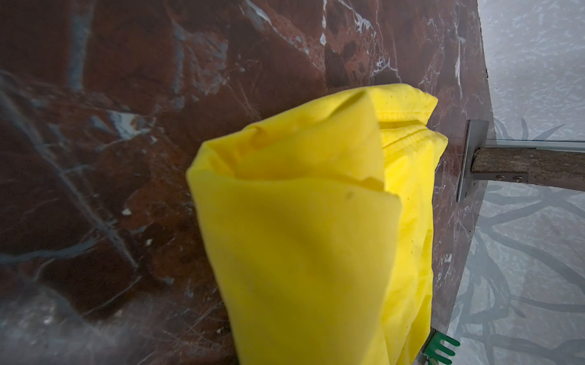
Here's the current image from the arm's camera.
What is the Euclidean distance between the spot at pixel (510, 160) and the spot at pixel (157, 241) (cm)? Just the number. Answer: 53.4
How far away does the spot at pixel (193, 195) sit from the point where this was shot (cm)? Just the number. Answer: 10.4
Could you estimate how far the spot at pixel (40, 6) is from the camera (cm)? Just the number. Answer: 6.6
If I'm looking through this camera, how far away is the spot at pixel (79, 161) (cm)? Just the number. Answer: 7.8
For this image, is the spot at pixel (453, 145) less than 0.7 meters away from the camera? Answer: yes
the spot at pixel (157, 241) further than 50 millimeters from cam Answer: yes
